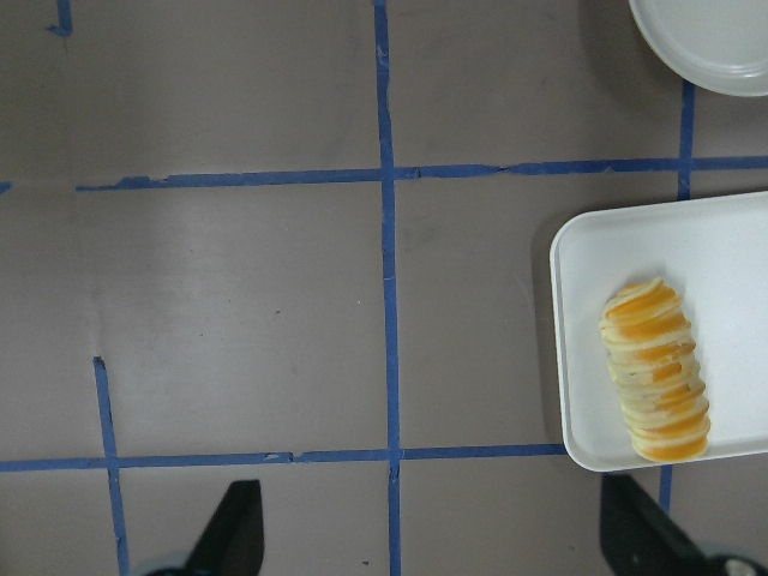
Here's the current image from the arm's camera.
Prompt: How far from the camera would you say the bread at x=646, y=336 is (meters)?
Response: 0.423 m.

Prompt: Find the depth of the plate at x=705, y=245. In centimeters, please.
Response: 45.1 cm.

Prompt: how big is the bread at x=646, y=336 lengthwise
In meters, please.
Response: 0.142 m.

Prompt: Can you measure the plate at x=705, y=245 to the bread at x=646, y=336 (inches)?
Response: 3.9 in.

